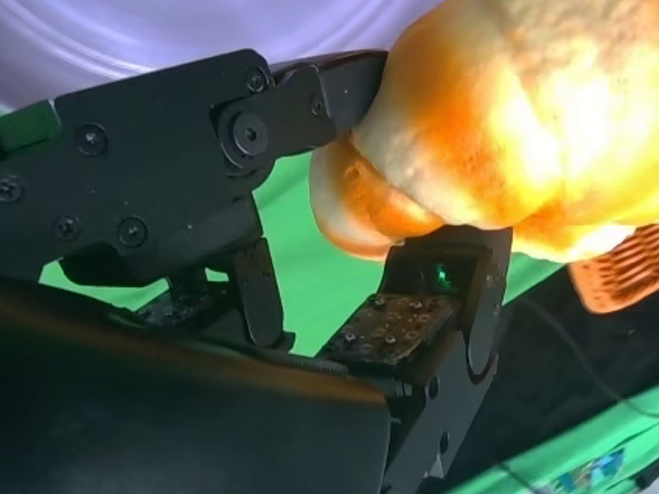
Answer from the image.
**Which is closer to where the photo was taken from, the spot at pixel [353, 14] or the spot at pixel [592, 289]?**
spot at pixel [353, 14]

**Estimate depth: the spot at pixel [98, 73]. Report lengths in millimeters. Just the number.**
219

**What's the distance from my viewpoint to the spot at pixel [658, 227]? Report lengths in millimeters. Just the number.**
341

**Which one is more in the foreground, the spot at pixel [112, 58] or the spot at pixel [484, 468]?**
spot at pixel [112, 58]

**Tell me the distance between the camera and the spot at pixel [115, 3]. Report lengths in millimeters. Just the number.**
205

**Can you measure the spot at pixel [658, 227] to the spot at pixel [592, 289]? Report lengths in millimeters. Just the number.**
58

**What's the as-the-crow-flies distance from the spot at pixel [115, 3] to the spot at pixel [353, 14]? Report lengths in millimeters. Just the number.**
87

